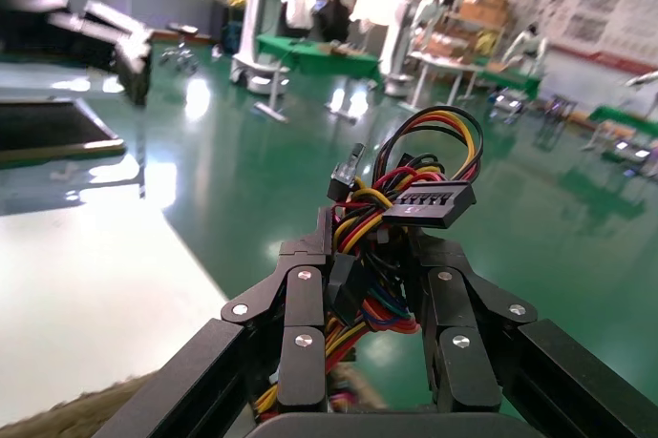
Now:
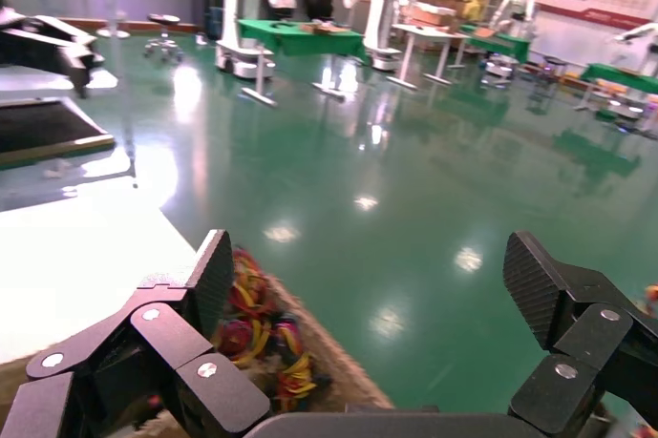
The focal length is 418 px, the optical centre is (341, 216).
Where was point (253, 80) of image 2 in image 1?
[266, 96]
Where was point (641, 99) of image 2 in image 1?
[647, 144]
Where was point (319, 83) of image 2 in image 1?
[329, 104]
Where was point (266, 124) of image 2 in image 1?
[276, 140]
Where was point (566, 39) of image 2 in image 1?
[576, 80]
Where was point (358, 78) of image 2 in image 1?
[369, 102]
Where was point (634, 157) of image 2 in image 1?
[638, 201]
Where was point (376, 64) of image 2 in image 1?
[388, 89]
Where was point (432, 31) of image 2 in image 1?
[445, 61]
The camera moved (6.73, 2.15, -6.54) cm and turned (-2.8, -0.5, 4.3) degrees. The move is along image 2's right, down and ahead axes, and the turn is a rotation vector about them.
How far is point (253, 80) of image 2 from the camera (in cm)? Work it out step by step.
Same point in image 1: (266, 96)
Lens distortion: small
Corrected for the turn = (266, 96) rotated by (2.8, 0.5, -4.3) degrees = (259, 80)
Shift in x = 259 - 253 = 6 px, too small to triangulate
Depth by eye ≈ 439.7 cm
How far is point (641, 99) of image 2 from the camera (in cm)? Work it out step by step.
Same point in image 1: (647, 144)
Lens distortion: small
Corrected for the turn = (647, 144) rotated by (2.8, 0.5, -4.3) degrees = (649, 99)
Shift in x = 649 - 641 = 8 px, too small to triangulate
Depth by eye ≈ 579.8 cm
